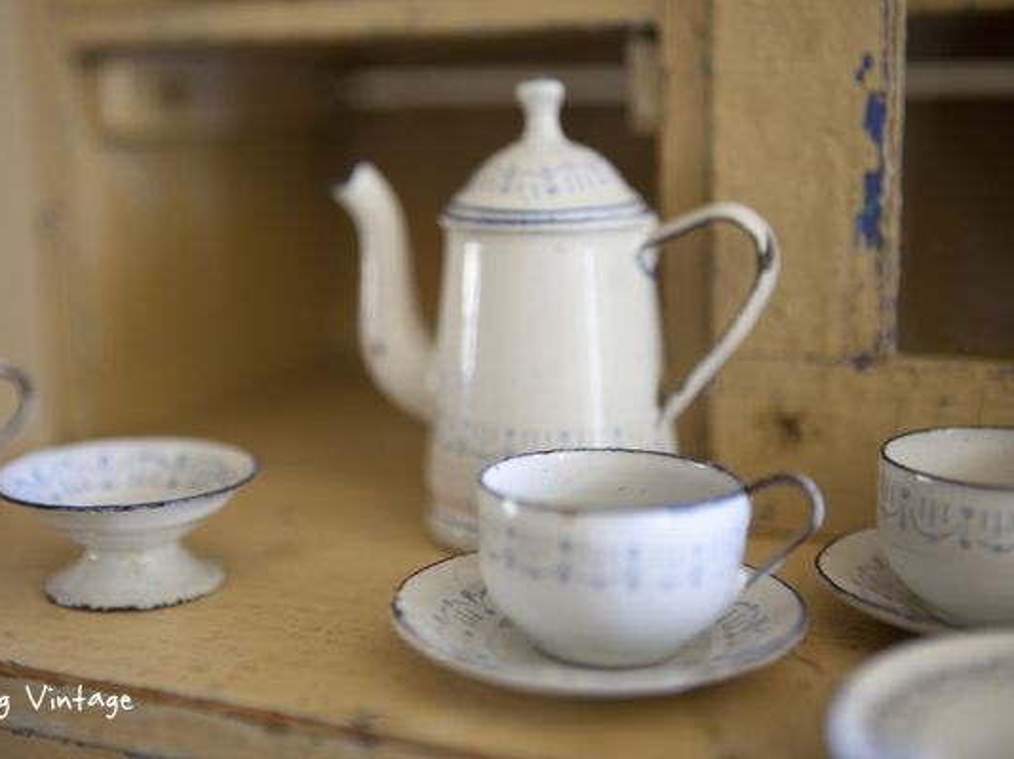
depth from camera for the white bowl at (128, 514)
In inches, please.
15.1 inches or so.
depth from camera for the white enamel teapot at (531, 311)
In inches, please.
16.1 inches or so.
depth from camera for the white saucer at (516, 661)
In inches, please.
13.6 inches or so.
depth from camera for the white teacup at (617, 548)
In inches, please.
12.8 inches or so.
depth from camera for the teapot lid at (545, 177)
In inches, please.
16.1 inches or so.
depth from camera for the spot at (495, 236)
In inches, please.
16.2 inches or so.
